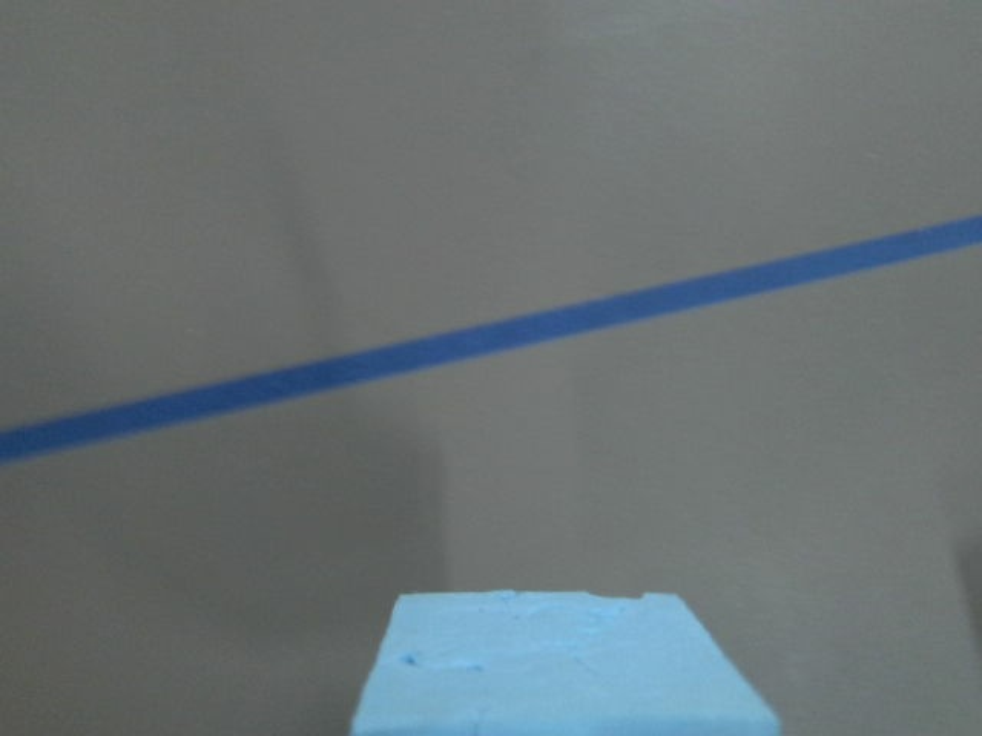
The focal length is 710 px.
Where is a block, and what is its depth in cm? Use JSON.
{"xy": [502, 663], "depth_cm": 12.3}
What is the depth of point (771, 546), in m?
0.24
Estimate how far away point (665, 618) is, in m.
0.15
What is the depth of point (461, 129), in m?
0.23
